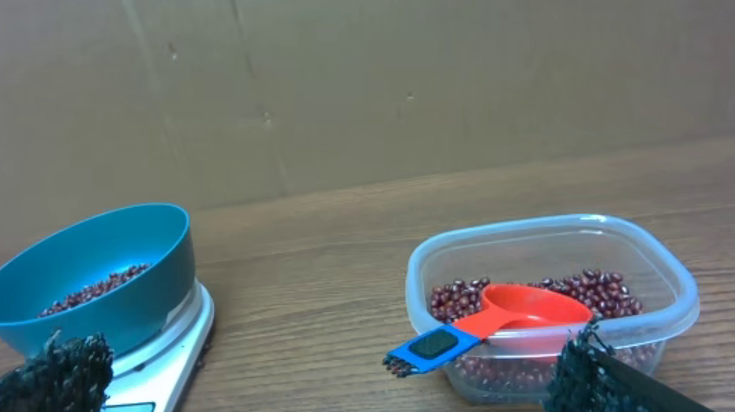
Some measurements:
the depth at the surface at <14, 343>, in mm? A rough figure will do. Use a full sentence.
The surface at <14, 343> has a depth from the camera of 298 mm.
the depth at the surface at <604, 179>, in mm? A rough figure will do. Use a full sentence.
The surface at <604, 179> has a depth from the camera of 536 mm.
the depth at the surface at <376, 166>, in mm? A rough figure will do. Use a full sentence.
The surface at <376, 166> has a depth from the camera of 628 mm.
